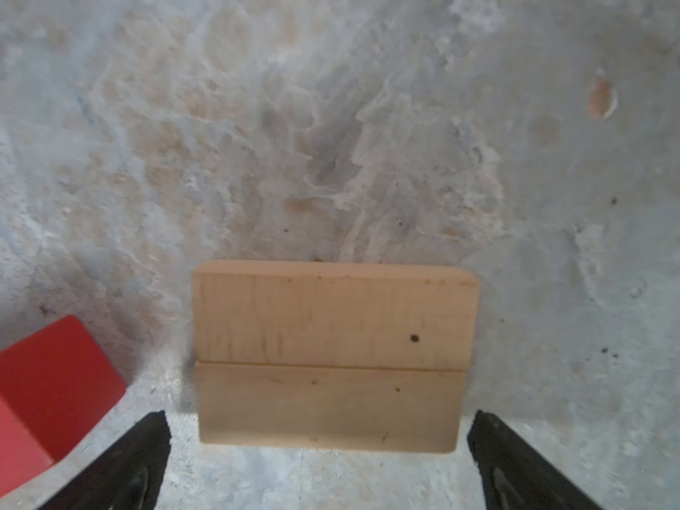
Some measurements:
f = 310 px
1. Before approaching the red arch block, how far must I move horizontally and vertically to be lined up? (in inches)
2.9 left; 0.8 up
